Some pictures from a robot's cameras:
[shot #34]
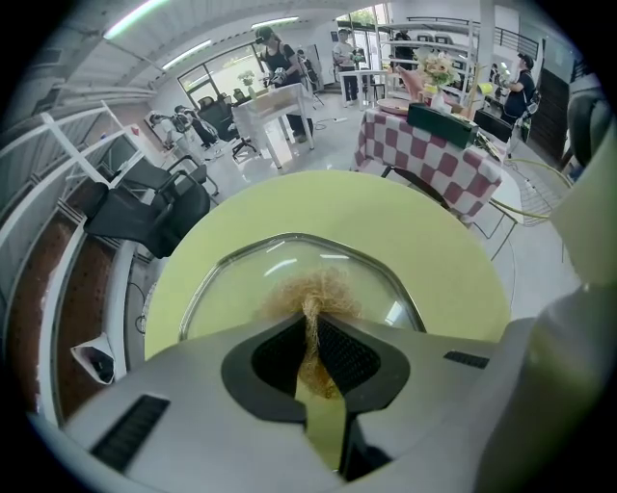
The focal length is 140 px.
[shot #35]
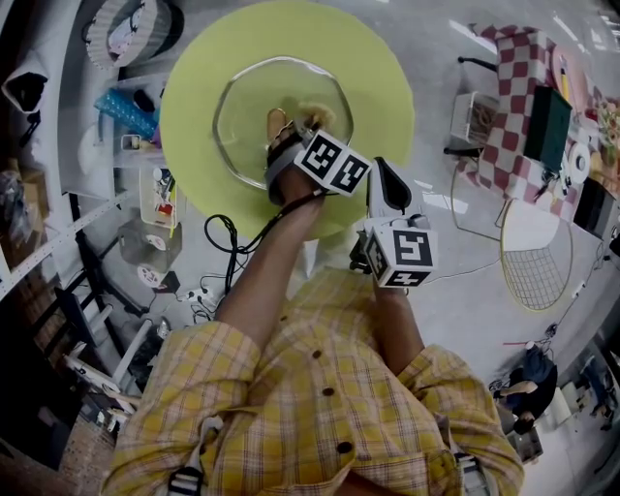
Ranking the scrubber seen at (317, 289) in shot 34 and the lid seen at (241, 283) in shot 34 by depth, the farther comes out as the lid.
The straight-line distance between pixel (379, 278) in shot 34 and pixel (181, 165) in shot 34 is 358 cm.
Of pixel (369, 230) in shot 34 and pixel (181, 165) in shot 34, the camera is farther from pixel (181, 165) in shot 34.
